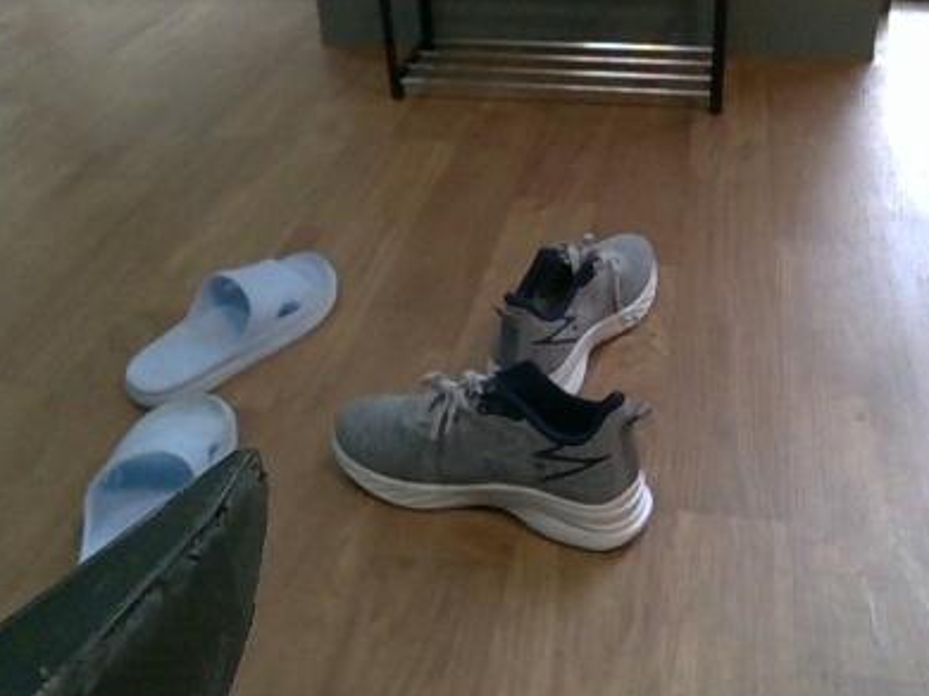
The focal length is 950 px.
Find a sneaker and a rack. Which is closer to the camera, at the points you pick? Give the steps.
Sneaker: pixel (539, 451), depth ~ 69.8 cm
Rack: pixel (432, 58), depth ~ 157.0 cm
Compare the depths: 69.8 < 157.0
Answer: sneaker
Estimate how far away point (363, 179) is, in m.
1.22
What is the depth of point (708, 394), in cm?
87.0
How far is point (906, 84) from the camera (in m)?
1.50
